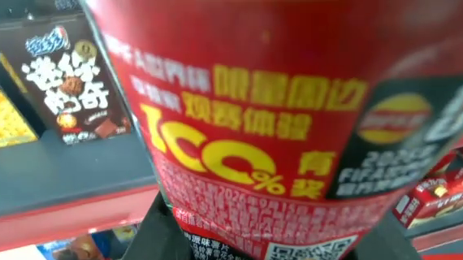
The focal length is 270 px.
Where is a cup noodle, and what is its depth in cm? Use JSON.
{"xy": [454, 191], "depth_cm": 60.4}
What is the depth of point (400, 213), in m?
0.663
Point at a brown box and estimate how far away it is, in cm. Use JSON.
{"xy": [48, 45], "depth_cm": 25.8}
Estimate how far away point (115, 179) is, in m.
0.292
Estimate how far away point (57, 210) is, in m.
0.271
